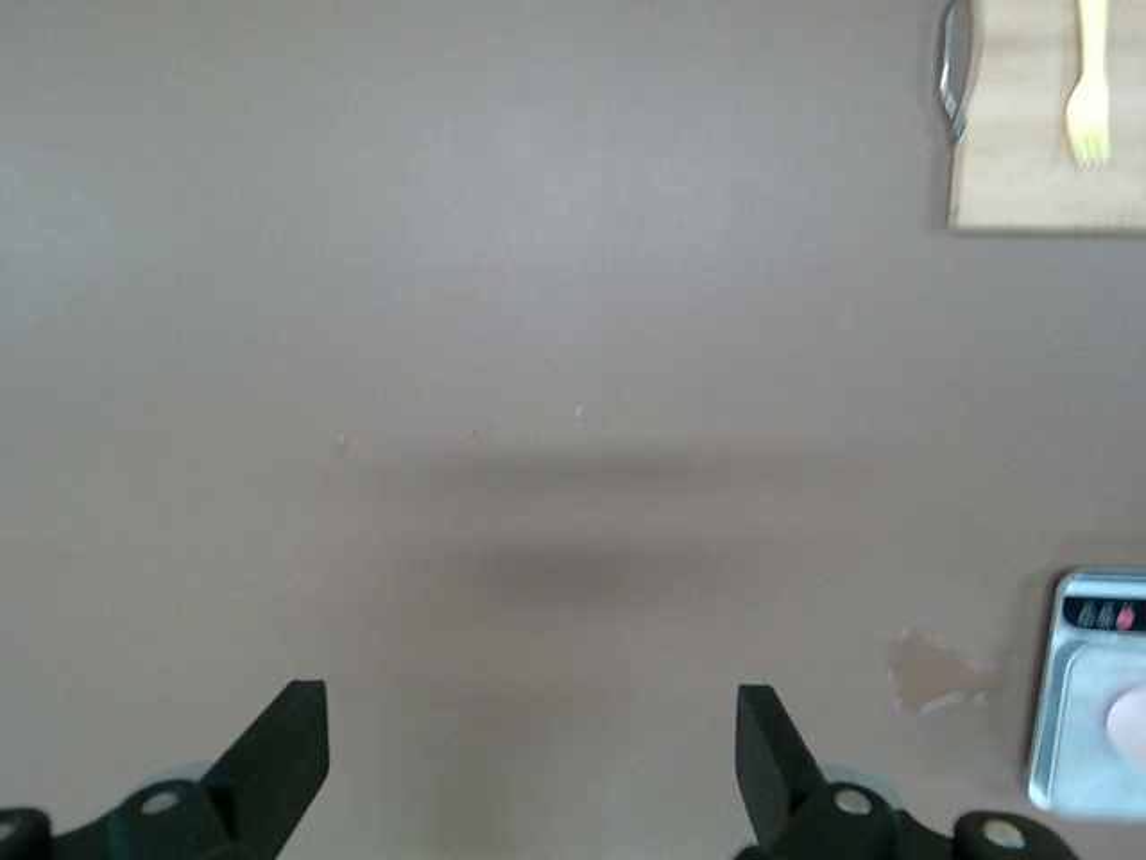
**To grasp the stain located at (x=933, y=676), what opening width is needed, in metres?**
That'd be about 0.059 m.

